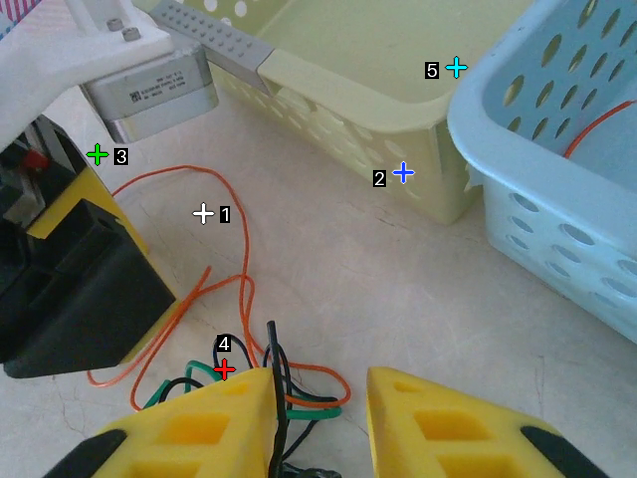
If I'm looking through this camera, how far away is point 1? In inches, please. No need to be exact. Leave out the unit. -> 9
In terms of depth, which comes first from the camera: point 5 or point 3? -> point 5
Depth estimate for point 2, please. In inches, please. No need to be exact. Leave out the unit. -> 6
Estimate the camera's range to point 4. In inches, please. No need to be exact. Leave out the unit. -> 7
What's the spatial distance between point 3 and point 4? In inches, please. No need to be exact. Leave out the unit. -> 8
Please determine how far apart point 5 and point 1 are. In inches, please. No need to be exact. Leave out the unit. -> 6
